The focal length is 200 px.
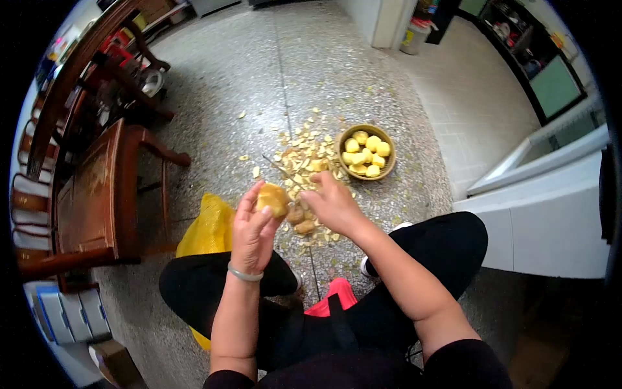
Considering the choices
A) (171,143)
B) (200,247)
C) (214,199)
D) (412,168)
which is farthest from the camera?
(171,143)

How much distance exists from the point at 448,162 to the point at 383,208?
0.392 meters

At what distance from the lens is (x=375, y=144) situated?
69.2 cm

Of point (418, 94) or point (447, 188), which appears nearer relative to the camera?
point (447, 188)

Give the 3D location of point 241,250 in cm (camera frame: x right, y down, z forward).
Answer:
(-10.6, 8.2, 27.1)

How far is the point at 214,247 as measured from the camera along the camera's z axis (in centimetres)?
55.8

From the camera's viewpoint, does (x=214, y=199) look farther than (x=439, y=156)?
No

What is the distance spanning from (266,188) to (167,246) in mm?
573

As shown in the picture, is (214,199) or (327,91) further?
(327,91)

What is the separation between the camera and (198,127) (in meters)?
0.794

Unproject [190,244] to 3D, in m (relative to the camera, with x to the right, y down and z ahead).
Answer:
(-0.428, 0.172, 0.578)

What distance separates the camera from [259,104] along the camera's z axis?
79.6cm

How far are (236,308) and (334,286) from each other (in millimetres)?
427

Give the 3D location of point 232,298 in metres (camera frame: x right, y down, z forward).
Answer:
(-0.129, 0.165, 0.267)

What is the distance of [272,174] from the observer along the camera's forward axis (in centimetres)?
73.4

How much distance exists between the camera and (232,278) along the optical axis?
0.899ft

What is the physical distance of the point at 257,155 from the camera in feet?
2.472

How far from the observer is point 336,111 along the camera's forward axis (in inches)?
30.28

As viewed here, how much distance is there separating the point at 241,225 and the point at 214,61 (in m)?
1.102

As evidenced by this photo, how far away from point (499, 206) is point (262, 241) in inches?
25.18

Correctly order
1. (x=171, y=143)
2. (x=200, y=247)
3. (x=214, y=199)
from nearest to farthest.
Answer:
(x=200, y=247) → (x=214, y=199) → (x=171, y=143)

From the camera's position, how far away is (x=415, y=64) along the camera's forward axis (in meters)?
0.838

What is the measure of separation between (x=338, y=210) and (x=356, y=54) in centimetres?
95.7
